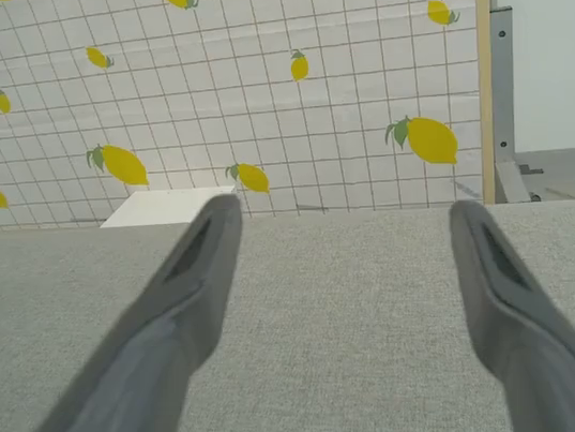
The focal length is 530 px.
depth of pixel [284, 367]
Options: 744 millimeters | 457 millimeters | 281 millimeters
281 millimeters

Who's closer to the camera, pixel [302, 263] or pixel [467, 16]?
Options: pixel [467, 16] | pixel [302, 263]
pixel [302, 263]

Tell me the distance from the viewpoint to pixel [465, 114].
Options: 823 millimeters | 388 millimeters
823 millimeters

How much is the distance from pixel [302, 263] to pixel [328, 422]?
Options: 62 millimeters | 134 millimeters
134 millimeters

